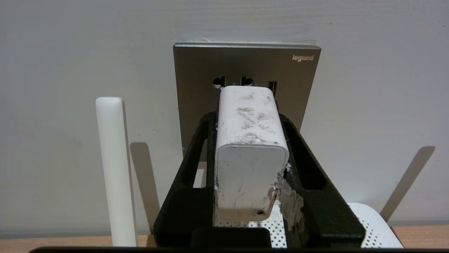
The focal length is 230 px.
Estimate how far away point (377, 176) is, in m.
0.203
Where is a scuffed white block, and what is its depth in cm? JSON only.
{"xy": [251, 151], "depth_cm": 9.5}
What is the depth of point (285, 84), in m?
0.143
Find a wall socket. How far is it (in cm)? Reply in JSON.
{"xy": [214, 65], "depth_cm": 13.3}
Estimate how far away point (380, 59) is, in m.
0.147
